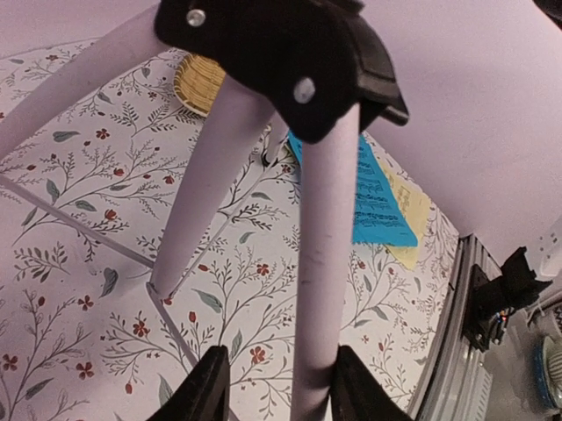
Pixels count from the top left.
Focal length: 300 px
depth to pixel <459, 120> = 54.7 cm
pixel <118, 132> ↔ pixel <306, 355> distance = 32.6 cm
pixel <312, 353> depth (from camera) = 7.8 cm
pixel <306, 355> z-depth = 7.9 cm
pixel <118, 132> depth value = 30.7 cm
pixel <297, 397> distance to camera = 8.5 cm
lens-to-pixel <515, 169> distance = 50.7 cm
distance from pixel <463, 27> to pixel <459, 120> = 20.2 cm
